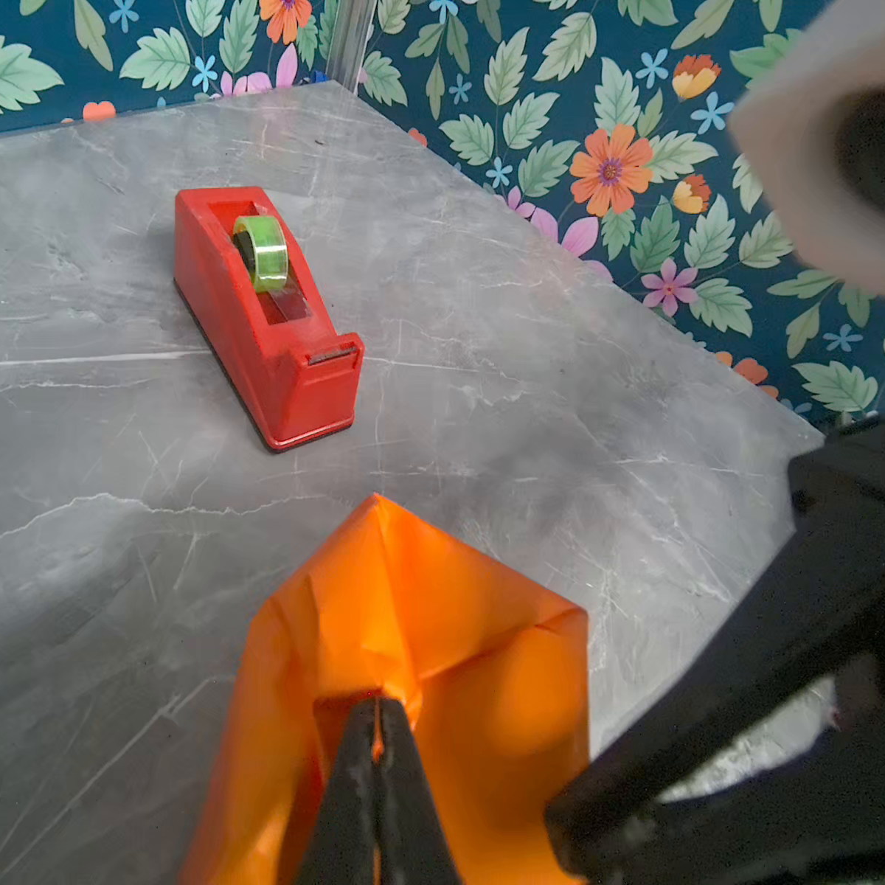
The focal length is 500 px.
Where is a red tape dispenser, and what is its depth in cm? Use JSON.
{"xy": [243, 278], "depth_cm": 28.2}
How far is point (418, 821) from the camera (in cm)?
6.5
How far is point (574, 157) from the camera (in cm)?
57.4
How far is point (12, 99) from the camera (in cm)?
39.1
